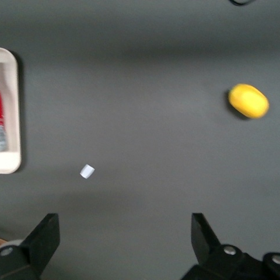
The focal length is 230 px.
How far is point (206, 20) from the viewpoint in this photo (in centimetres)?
46.6

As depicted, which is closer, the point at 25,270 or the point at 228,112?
the point at 25,270

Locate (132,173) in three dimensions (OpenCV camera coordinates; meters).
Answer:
(-0.016, 0.074, 0.498)

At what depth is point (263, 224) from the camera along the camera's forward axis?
512 mm

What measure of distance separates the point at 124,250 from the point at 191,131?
1.022 feet

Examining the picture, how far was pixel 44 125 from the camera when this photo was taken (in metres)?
0.486

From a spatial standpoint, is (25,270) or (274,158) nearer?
(25,270)

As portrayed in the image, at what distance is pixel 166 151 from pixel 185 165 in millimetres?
53

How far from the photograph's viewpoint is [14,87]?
18.78 inches

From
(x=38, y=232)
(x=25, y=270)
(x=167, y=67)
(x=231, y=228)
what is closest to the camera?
(x=25, y=270)

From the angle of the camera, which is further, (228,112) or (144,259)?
(144,259)

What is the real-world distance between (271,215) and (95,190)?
0.403 metres

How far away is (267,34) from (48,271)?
71.4 centimetres

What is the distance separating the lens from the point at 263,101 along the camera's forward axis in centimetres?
43.8

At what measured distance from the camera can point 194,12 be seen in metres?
0.464

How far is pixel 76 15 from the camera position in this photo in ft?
1.520

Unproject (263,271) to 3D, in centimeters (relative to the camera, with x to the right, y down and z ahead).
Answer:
(4.9, 5.3, 9.0)

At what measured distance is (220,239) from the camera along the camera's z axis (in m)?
0.515

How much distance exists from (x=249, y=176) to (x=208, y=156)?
103mm

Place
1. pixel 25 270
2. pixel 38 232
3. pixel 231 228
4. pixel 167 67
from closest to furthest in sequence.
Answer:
pixel 25 270
pixel 38 232
pixel 167 67
pixel 231 228

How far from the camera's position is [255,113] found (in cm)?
44.5

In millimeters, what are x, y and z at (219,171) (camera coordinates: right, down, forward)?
(176, 69, 499)

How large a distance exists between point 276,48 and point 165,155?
12.79 inches
